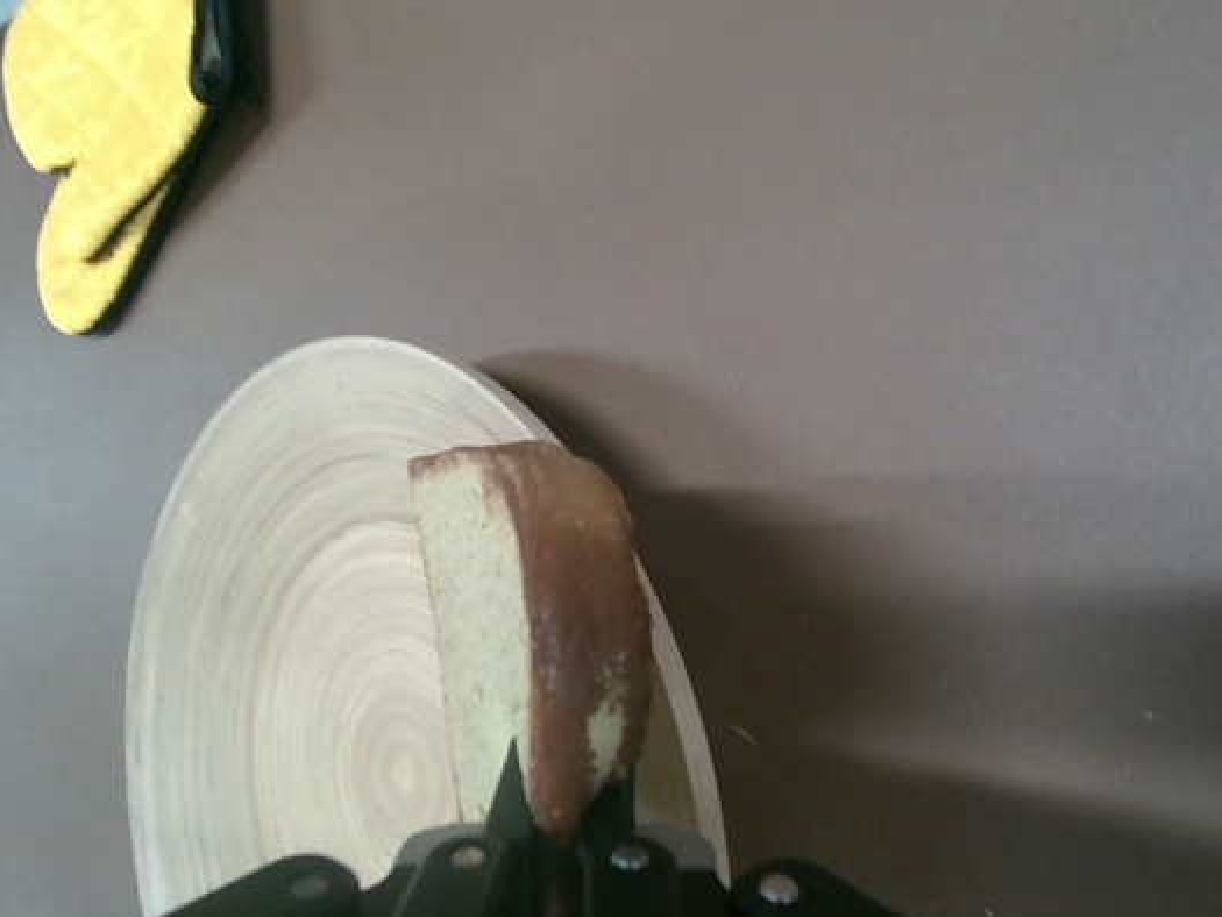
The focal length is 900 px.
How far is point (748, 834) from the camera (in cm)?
24.1
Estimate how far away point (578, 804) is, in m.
0.126
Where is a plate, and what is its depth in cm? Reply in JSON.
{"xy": [287, 734], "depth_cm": 35.2}
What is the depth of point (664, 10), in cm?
26.7
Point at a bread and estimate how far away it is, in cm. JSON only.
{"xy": [524, 524], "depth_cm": 13.5}
